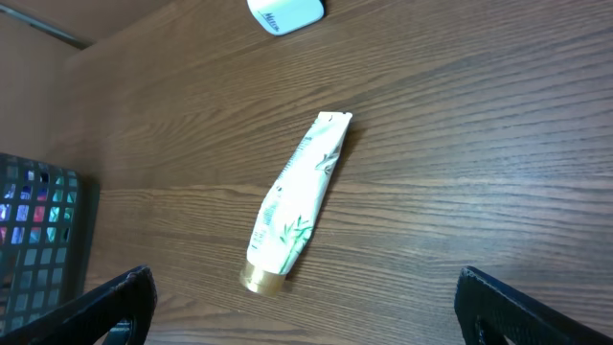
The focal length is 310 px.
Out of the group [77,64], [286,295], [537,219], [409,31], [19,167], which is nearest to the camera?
[537,219]

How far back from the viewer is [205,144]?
0.483 metres

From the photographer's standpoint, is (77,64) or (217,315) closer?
(217,315)

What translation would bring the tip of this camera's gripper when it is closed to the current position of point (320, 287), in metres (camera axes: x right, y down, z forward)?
(0.019, 0.092, 0.245)

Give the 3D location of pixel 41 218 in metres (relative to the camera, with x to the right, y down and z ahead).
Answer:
(-0.452, 0.083, 0.531)

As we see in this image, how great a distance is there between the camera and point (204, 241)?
447mm

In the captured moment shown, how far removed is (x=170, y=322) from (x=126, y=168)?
302mm

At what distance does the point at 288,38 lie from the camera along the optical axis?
0.430m

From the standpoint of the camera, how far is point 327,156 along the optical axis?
1.050ft

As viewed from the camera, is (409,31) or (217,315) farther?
(217,315)

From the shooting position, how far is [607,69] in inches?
9.56

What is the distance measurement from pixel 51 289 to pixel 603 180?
769 millimetres

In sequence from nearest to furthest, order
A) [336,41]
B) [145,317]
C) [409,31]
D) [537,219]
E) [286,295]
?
[145,317], [537,219], [409,31], [286,295], [336,41]

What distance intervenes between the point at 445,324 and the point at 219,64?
46.2 centimetres

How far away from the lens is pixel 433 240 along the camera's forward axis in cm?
28.8

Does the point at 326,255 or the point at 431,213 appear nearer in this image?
the point at 431,213

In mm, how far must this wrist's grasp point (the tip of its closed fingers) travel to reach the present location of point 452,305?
234

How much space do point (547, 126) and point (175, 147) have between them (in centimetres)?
49.7

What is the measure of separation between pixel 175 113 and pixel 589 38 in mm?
540

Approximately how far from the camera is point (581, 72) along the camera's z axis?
0.251 metres

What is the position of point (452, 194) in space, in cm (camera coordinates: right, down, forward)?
(13.8, 2.1, 28.6)

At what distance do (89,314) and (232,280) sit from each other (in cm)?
36.1

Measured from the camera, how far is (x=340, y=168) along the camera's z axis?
351 millimetres

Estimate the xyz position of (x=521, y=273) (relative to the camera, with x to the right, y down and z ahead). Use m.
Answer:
(0.176, 0.083, 0.249)

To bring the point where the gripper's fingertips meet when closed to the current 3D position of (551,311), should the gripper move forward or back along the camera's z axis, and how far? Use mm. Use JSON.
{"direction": "back", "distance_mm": 29}

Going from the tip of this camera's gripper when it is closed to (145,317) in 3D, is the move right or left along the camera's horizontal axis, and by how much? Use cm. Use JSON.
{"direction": "left", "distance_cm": 4.6}

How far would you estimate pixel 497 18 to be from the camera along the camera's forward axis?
0.292 metres
